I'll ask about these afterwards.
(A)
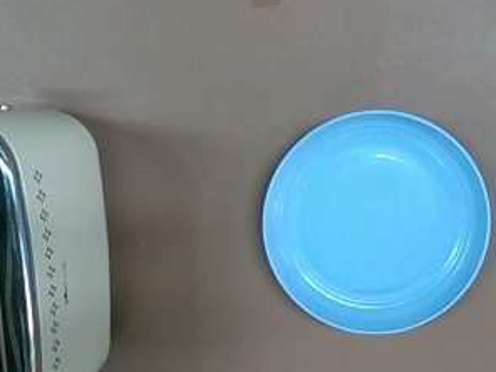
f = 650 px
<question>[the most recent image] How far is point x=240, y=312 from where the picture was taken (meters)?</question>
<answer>0.601 meters.</answer>
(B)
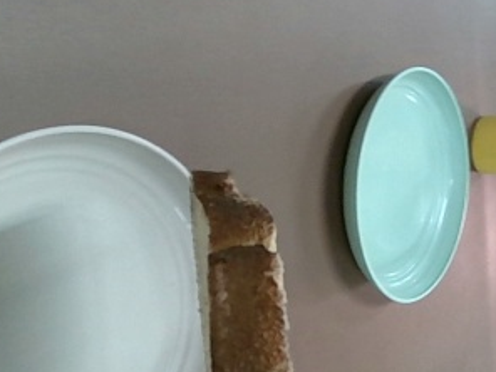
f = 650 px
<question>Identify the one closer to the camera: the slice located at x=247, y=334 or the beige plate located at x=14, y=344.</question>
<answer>The slice.</answer>
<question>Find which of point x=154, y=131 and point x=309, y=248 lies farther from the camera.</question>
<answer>Point x=309, y=248.</answer>
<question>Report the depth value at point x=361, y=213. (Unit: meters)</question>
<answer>0.518 meters.</answer>
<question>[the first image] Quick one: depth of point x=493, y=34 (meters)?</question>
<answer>0.551 meters.</answer>
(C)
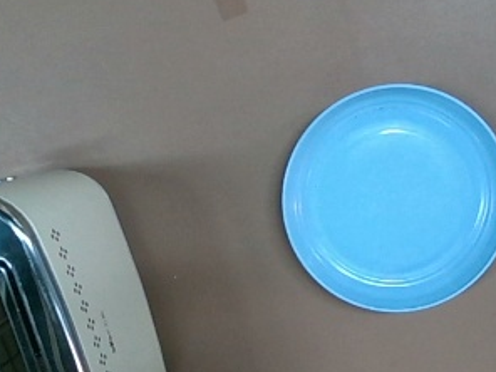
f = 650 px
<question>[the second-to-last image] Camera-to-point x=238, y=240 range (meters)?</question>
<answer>0.154 meters.</answer>
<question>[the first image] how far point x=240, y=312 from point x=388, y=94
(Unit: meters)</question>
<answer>0.239 meters.</answer>
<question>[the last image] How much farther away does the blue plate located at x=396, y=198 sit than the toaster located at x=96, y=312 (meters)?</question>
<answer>0.092 meters.</answer>
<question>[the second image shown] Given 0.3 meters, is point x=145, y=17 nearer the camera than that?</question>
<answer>No.</answer>
